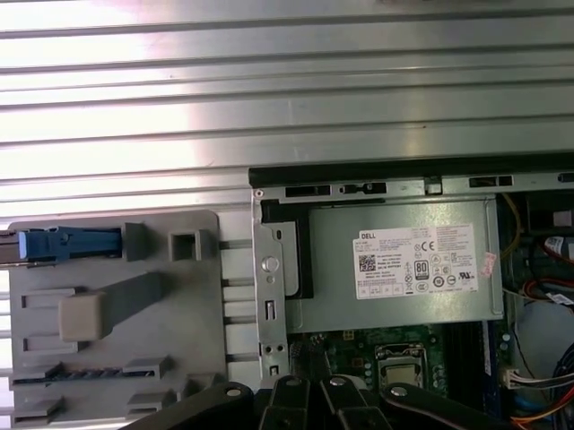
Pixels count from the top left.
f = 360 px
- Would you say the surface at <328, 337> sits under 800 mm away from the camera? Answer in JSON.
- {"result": true}
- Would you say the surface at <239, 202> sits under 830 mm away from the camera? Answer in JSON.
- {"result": true}
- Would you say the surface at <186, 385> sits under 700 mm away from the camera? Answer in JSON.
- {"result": true}
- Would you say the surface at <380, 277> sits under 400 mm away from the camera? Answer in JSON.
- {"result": true}
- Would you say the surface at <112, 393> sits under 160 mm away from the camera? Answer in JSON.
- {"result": false}
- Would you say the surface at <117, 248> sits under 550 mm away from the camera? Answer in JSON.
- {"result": true}
